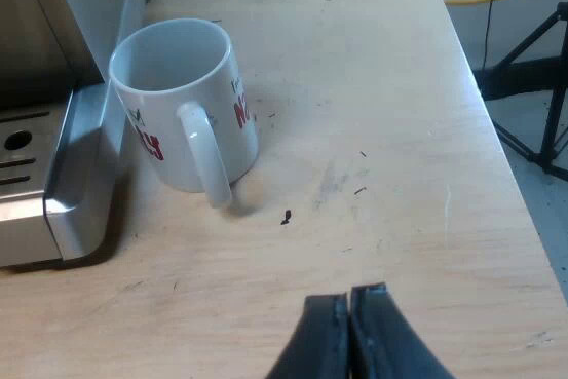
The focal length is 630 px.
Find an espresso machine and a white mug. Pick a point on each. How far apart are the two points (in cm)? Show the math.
Espresso machine: pixel (72, 1), depth ≈ 44.0 cm
White mug: pixel (175, 75), depth ≈ 46.5 cm
Offset in the image plane ≈ 7.9 cm
Depth offset = 46.5 - 44.0 = 2.5 cm
Total distance = √(offset in the image plane² + depth offset²) = √(7.9² + 2.5²) = 8.3 cm
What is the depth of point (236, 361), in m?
0.372
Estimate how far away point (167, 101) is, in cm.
39.7
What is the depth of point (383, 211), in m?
0.437
